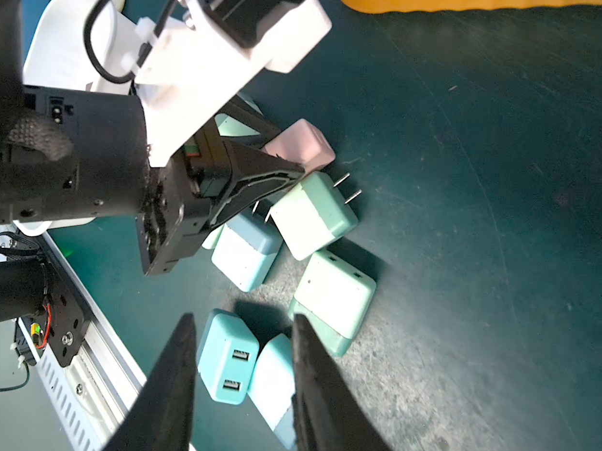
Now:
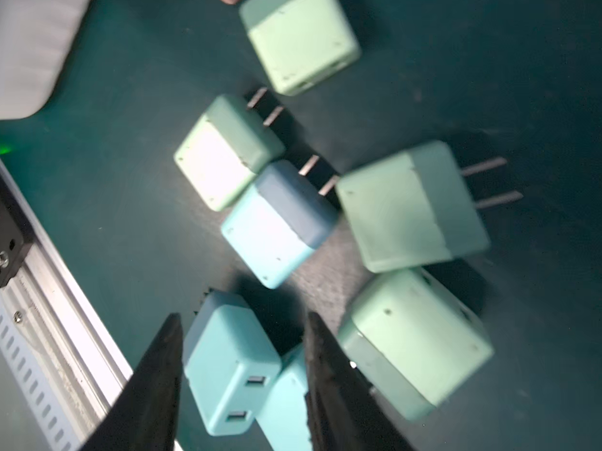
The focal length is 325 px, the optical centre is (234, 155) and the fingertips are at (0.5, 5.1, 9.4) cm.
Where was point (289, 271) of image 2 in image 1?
[254, 275]
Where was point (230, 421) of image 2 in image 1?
[227, 390]
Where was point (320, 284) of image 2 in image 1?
[283, 288]
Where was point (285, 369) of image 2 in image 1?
[263, 349]
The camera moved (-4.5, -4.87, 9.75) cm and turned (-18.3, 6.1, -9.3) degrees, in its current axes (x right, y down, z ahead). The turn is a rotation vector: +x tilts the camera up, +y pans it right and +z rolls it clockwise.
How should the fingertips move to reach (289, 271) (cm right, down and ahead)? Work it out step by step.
In image 1: (254, 275)
Lens distortion: small
With the camera's turn undone = (254, 275) rotated by (18.3, -6.1, 9.3) degrees = (209, 165)
Shift in y = 165 − 271 = -106 px
Pixels from centre = 165 − 155 = 10 px
Depth = (focal length × move down − pixels from centre × move ahead) ÷ shift = (325 × (-4.87) − 10 × 9.75) ÷ (-106) = (-1582.75 − 97.5) ÷ (-106) = -1680.25 ÷ (-106) = 15.9 cm
Right of the camera ≈ 2.7 cm
Down from the camera ≈ 5.3 cm
Offset = (right, down, depth) − fingertips = (2.7, 5.3, 15.9) − (0.5, 5.1, 9.4) = (2.2, 0.2, 6.5) cm
Is that point where the fingertips would close? no
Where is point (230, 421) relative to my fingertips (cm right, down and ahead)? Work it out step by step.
In image 1: (227, 390)
Lens distortion: small
With the camera's turn undone = (227, 390) rotated by (18.3, -6.1, 9.3) degrees = (171, 254)
Shift in y = 254 − 421 = -167 px
Pixels from centre = 254 − 155 = 99 px
Depth = (focal length × move down − pixels from centre × move ahead) ÷ shift = (325 × (-4.87) − 99 × 9.75) ÷ (-167) = (-1582.75 − 965.25) ÷ (-167) = -2548 ÷ (-167) = 15.3 cm
Right of the camera ≈ -0.2 cm
Down from the camera ≈ 11.8 cm
Offset = (right, down, depth) − fingertips = (-0.2, 11.8, 15.3) − (0.5, 5.1, 9.4) = (-0.7, 6.7, 5.9) cm
Is that point where the fingertips would close? no
